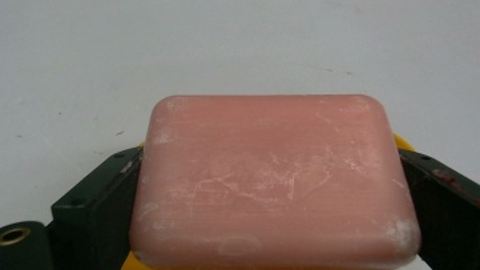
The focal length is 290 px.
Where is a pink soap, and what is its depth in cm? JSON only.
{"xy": [274, 189], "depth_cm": 7.5}
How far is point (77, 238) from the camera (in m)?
0.06
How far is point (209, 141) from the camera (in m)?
0.08
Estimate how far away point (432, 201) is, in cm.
7.4
